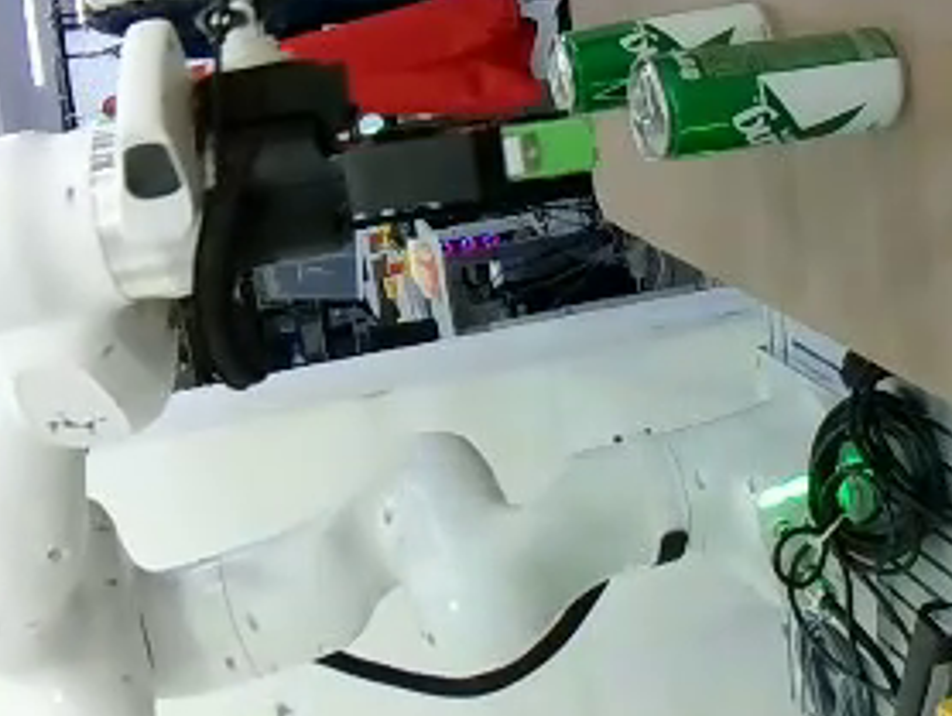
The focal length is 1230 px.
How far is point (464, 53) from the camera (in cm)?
197.9
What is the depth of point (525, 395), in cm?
217.6
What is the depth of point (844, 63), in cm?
58.5
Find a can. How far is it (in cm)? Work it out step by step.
Location: (806, 87)
Edges: (633, 110), (901, 77)
Size in pixels = sqrt((901 - 633)^2 + (110 - 77)^2) = 270 px
Physical size: about 13.6 cm
Depth = focal length * physical size / size in pixels = 1230 * 13.6 / 270 = 62.0 cm
